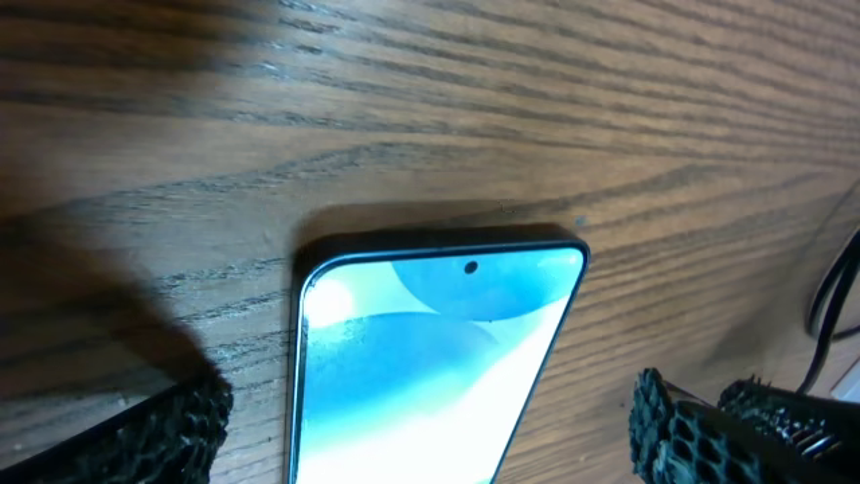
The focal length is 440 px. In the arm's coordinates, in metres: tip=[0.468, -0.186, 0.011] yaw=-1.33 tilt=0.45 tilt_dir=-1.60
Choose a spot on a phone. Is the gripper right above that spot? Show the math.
Phone: pixel (432, 308)
Spot straight below the gripper: (404, 355)
Error right in the picture ≈ 0.007 m
Error up in the picture ≈ 0.013 m
Picture right, in the arm's axes = (cos(yaw), sin(yaw)) = (cos(-1.33), sin(-1.33)) = (0.238, -0.971)
Picture up, in the arm's axes = (-sin(yaw), cos(yaw)) = (0.971, 0.238)
Move = error right × picture right + error up × picture up = 0.007 × (0.238, -0.971) + 0.013 × (0.971, 0.238) = (0.014, -0.004) m
Target = tip + move = (0.468, -0.186) + (0.014, -0.004) = (0.482, -0.190) m
Length of the move = √(0.014² + (-0.004)²) = 0.015 m
Lined up (within 0.02 m)? 0.015 < 0.02, so yes
